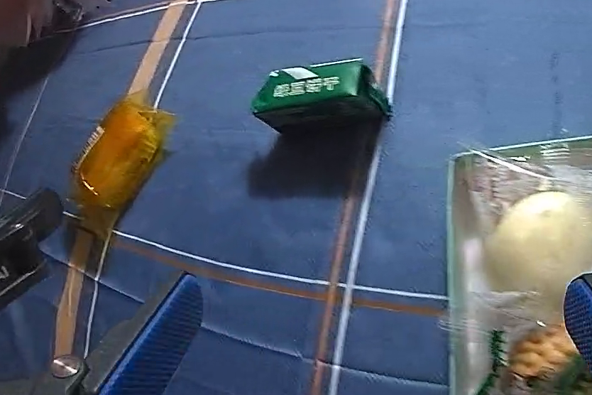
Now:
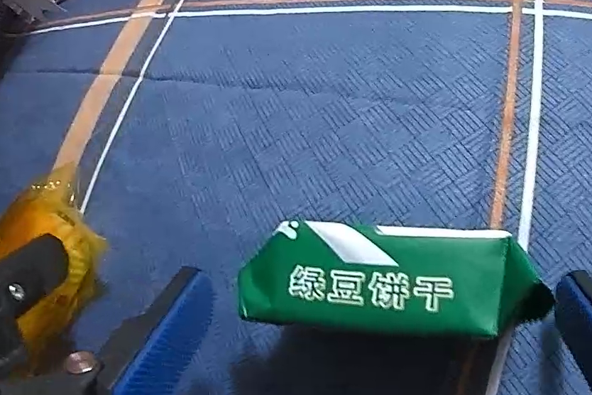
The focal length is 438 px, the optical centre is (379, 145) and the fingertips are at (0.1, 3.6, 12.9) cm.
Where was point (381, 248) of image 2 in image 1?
[311, 71]
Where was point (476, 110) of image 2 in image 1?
[370, 27]
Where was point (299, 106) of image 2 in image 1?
[277, 39]
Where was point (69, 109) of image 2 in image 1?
[130, 67]
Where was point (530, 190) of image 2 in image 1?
[395, 60]
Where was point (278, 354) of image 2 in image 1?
[272, 154]
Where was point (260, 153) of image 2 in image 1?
[257, 63]
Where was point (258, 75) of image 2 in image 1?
[255, 28]
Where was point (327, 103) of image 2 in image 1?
[292, 36]
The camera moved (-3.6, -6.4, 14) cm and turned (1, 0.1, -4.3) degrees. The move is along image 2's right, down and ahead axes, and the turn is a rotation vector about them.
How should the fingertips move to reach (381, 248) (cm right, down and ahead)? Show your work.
Same point in image 1: (311, 71)
Lens distortion: small
With the camera's turn undone = (311, 71) rotated by (-1, -0.1, 4.3) degrees = (316, 74)
Shift in y = 74 - 248 = -174 px
Pixels from centre = 74 - 145 = -71 px
Depth = (focal length * move down - pixels from centre * move ahead) / shift = (438 * (-6.4) - (-71) * 14) / (-174) = (-2803.2 - (-994)) / (-174) = -1809.2 / (-174) = 10.4 cm
Right of the camera = (x - centre x) * depth / focal length = (381 - 379) * 10.4 / 438 = 0.0 cm
Down from the camera = (y - centre y) * depth / focal length = (248 - 145) * 10.4 / 438 = 2.4 cm
Offset = (right, down, depth) - fingertips = (0.0, 2.4, 10.4) - (0.1, 3.6, 12.9) = (-0.1, -1.2, -2.5) cm
Is that point where the fingertips would close? maybe
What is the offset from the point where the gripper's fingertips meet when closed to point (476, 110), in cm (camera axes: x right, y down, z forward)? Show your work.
Same point in image 1: (370, 27)
Lens distortion: small
With the camera's turn undone = (370, 27) rotated by (-1, -0.1, 4.3) degrees = (378, 35)
Shift in x = 378 - 476 = -98 px
Pixels from centre = 378 - 379 = -1 px
Depth = (focal length * move right - pixels from centre * move ahead) / shift = (438 * (-3.6) - (-1) * 14) / (-98) = (-1576.8 - (-14)) / (-98) = -1562.8 / (-98) = 15.9 cm
Right of the camera = (x - centre x) * depth / focal length = (476 - 379) * 15.9 / 438 = 3.5 cm
Down from the camera = (y - centre y) * depth / focal length = (110 - 145) * 15.9 / 438 = -1.3 cm
Offset = (right, down, depth) - fingertips = (3.5, -1.3, 15.9) - (0.1, 3.6, 12.9) = (3.4, -4.9, 3.0) cm
Is that point where the fingertips would close? no
